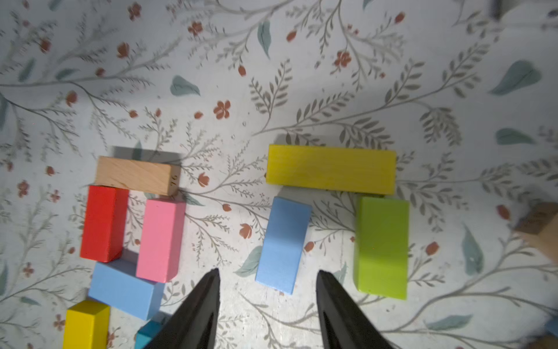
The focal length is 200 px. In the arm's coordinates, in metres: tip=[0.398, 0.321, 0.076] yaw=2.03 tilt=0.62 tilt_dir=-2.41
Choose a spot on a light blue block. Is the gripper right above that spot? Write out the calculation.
Light blue block: pixel (284, 245)
Spot straight below the gripper: (283, 255)
Error right in the picture ~ 0.001 m
Error up in the picture ~ 0.006 m
Picture right, in the arm's axes = (cos(yaw), sin(yaw)) = (cos(2.03), sin(2.03)) = (-0.443, 0.896)
Picture up, in the arm's axes = (-sin(yaw), cos(yaw)) = (-0.896, -0.443)
Move = error right * picture right + error up * picture up = 0.001 * (-0.443, 0.896) + 0.006 * (-0.896, -0.443) = (-0.006, -0.002) m
Target = tip + move = (0.398, 0.321) + (-0.006, -0.002) = (0.392, 0.319) m
Length of the move = sqrt((-0.006)**2 + (-0.002)**2) = 0.006 m
Lined up (within 0.02 m)? 0.006 < 0.02, so yes
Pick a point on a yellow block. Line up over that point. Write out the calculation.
Yellow block: pixel (331, 168)
Spot straight below the gripper: (283, 255)
Error right in the picture ~ 0.034 m
Error up in the picture ~ 0.058 m
Picture right, in the arm's axes = (cos(yaw), sin(yaw)) = (cos(2.03), sin(2.03)) = (-0.443, 0.896)
Picture up, in the arm's axes = (-sin(yaw), cos(yaw)) = (-0.896, -0.443)
Move = error right * picture right + error up * picture up = 0.034 * (-0.443, 0.896) + 0.058 * (-0.896, -0.443) = (-0.067, 0.005) m
Target = tip + move = (0.398, 0.321) + (-0.067, 0.005) = (0.331, 0.326) m
Length of the move = sqrt((-0.067)**2 + 0.005**2) = 0.067 m
Lined up before the move (within 0.02 m)? 0.067 >= 0.02, so no
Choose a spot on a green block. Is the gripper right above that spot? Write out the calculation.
Green block: pixel (382, 247)
Spot straight below the gripper: (283, 255)
Error right in the picture ~ 0.066 m
Error up in the picture ~ 0.007 m
Picture right, in the arm's axes = (cos(yaw), sin(yaw)) = (cos(2.03), sin(2.03)) = (-0.443, 0.896)
Picture up, in the arm's axes = (-sin(yaw), cos(yaw)) = (-0.896, -0.443)
Move = error right * picture right + error up * picture up = 0.066 * (-0.443, 0.896) + 0.007 * (-0.896, -0.443) = (-0.036, 0.056) m
Target = tip + move = (0.398, 0.321) + (-0.036, 0.056) = (0.362, 0.377) m
Length of the move = sqrt((-0.036)**2 + 0.056**2) = 0.067 m
Lined up (within 0.02 m)? 0.067 >= 0.02, so no
